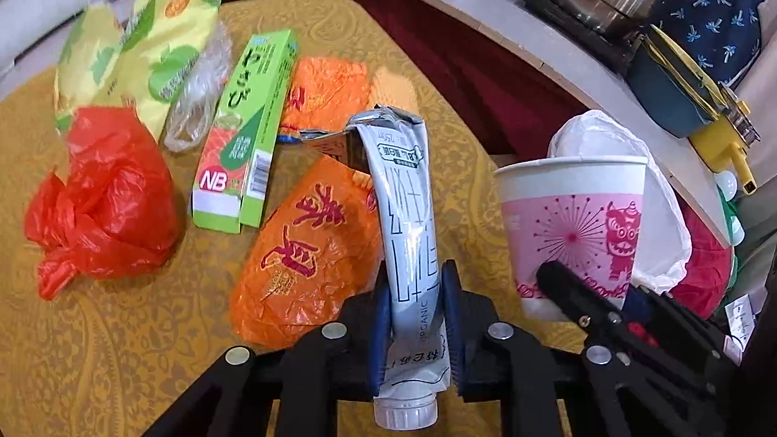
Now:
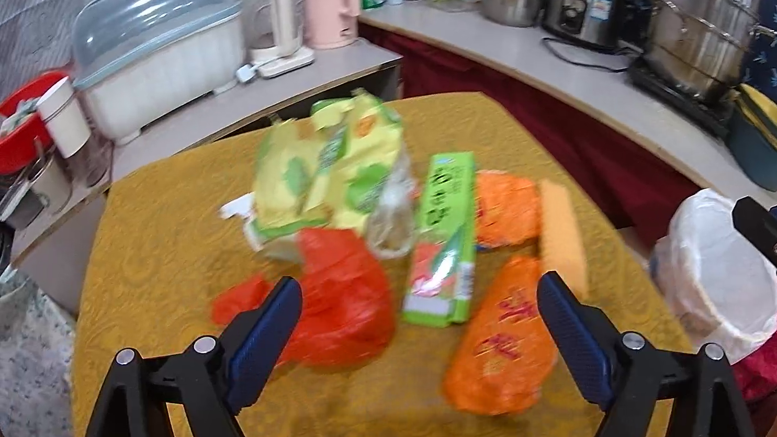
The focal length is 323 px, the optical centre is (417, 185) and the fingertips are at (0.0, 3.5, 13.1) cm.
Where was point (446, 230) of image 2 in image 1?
[244, 114]
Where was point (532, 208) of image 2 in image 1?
[361, 96]
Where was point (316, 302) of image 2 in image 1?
[85, 194]
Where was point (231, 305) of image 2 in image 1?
[32, 211]
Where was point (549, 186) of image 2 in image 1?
[389, 75]
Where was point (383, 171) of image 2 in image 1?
[191, 54]
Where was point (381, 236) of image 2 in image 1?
[180, 126]
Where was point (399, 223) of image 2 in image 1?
[200, 110]
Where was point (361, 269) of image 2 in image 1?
[124, 150]
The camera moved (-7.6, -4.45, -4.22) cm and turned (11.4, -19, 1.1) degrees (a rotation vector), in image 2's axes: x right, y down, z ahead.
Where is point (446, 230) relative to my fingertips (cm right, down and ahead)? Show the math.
Same point in image 1: (244, 114)
Lens distortion: too large to triangulate
Estimated depth: about 28.1 cm
Right of the camera = (x - centre x) * depth / focal length = (446 - 417) * 28.1 / 323 = 2.5 cm
Down from the camera = (y - centre y) * depth / focal length = (230 - 185) * 28.1 / 323 = 3.9 cm
From the fingertips = (right, down, depth) - fingertips = (2.5, 3.9, 28.1) - (0.0, 3.5, 13.1) = (2.5, 0.4, 15.0) cm
Between the fingers? no
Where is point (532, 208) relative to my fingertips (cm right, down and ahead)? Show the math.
Same point in image 1: (361, 96)
Lens distortion: too large to triangulate
Estimated depth: about 31.4 cm
Right of the camera: about 11.8 cm
Down from the camera: about 2.3 cm
From the fingertips = (right, down, depth) - fingertips = (11.8, 2.3, 31.4) - (0.0, 3.5, 13.1) = (11.8, -1.2, 18.3) cm
Between the fingers? no
